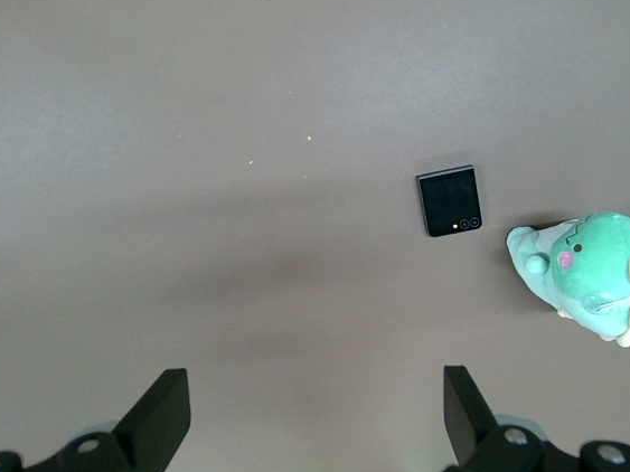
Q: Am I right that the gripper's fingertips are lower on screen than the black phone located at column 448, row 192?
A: Yes
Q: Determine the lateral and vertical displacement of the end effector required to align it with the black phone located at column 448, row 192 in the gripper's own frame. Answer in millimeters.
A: Right 146 mm and up 46 mm
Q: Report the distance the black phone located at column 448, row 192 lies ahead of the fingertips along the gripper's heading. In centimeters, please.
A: 39.6 cm
